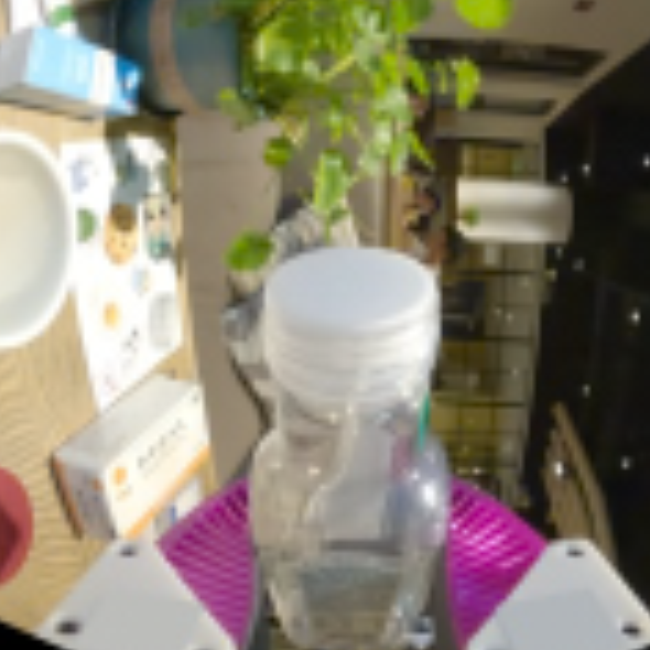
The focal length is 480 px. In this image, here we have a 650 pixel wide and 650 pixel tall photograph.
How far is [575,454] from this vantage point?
4.74 metres

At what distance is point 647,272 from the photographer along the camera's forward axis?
3411 millimetres

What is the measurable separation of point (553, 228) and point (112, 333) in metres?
5.23

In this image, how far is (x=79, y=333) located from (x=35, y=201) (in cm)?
16.8

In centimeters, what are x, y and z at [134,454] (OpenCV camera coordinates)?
(-14.0, 9.6, 32.6)

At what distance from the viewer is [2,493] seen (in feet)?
0.81

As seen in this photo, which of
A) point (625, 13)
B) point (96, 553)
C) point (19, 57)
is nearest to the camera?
point (19, 57)

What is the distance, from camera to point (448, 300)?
20.170 ft

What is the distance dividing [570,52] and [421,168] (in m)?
1.65

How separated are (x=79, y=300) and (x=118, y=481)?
0.444 feet

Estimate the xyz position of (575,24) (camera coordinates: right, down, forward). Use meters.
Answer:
(1.513, -1.813, 2.211)

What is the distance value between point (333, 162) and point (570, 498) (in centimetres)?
551.5

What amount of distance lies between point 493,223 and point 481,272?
1.23 meters

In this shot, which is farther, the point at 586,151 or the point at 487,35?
the point at 586,151

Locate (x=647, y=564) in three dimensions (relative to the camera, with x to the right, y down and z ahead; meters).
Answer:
(2.564, 2.032, 2.877)

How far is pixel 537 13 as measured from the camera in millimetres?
2154

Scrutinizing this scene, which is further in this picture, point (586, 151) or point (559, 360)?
point (559, 360)

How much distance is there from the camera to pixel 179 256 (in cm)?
46.5

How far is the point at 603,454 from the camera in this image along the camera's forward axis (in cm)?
411.9

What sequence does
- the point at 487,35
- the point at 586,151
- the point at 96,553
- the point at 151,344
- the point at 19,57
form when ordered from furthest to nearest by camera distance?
1. the point at 586,151
2. the point at 487,35
3. the point at 151,344
4. the point at 96,553
5. the point at 19,57

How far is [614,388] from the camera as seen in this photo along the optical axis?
401.5 cm

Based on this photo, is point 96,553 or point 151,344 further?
point 151,344

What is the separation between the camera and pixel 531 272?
5.88 meters
